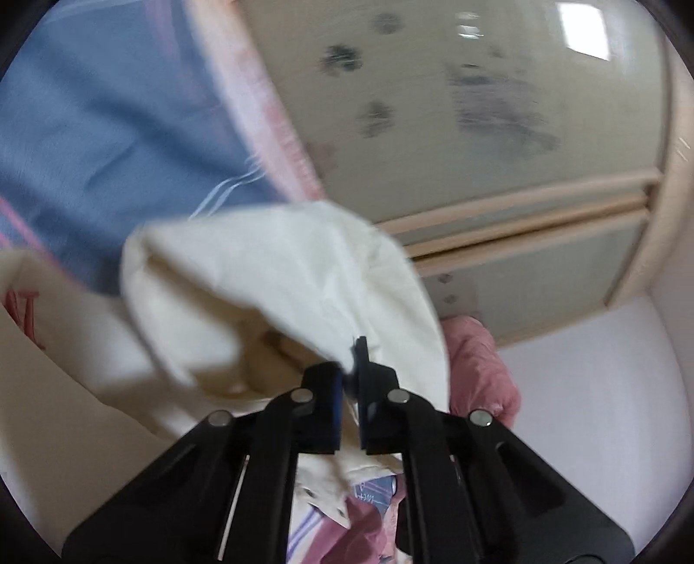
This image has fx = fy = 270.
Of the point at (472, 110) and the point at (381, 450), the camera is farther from the point at (472, 110).
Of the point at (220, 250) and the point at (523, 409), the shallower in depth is the point at (220, 250).
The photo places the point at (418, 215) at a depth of 76 centimeters.
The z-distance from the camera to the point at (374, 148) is 62 centimeters.
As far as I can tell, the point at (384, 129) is 58 centimeters from the camera.
